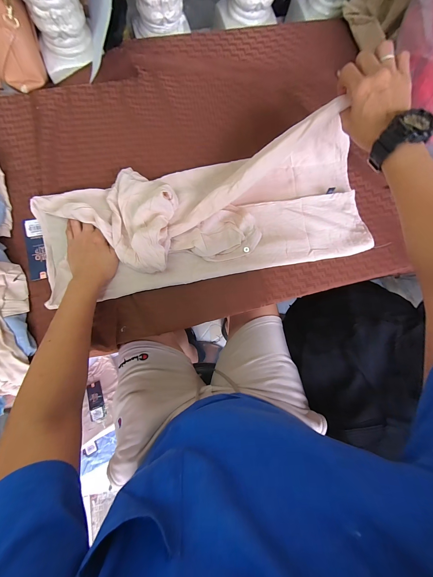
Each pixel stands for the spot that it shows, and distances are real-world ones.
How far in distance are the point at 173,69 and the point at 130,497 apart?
29.47 inches

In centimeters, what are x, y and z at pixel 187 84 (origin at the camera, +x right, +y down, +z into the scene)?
(-6.3, -45.3, 52.2)

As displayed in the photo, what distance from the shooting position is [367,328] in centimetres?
49.9

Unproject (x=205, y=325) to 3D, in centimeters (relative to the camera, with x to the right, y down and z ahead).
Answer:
(-5.1, 17.5, 109.8)

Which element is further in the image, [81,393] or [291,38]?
[291,38]

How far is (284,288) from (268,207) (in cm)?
17.1

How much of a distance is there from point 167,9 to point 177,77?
0.112 meters

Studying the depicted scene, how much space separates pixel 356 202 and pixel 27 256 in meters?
0.685

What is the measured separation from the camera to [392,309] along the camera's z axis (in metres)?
0.527

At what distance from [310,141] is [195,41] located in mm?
337

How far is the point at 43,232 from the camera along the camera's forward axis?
0.450 metres

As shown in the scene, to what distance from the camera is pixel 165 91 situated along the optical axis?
51.3 cm

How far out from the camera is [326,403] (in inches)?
19.81

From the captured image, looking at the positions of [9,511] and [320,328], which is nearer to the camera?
[9,511]

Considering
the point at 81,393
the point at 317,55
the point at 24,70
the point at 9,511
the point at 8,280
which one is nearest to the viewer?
the point at 9,511

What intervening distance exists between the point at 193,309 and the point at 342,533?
0.356 metres

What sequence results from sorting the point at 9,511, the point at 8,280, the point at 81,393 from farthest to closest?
the point at 8,280, the point at 81,393, the point at 9,511

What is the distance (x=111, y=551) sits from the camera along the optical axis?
21.1cm

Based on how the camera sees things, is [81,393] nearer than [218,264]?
Yes

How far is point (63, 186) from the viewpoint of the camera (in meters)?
0.470

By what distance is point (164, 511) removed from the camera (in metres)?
0.245

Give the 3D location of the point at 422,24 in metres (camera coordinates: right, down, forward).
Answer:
(0.335, -0.429, 0.383)

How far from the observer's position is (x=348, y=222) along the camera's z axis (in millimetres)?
511
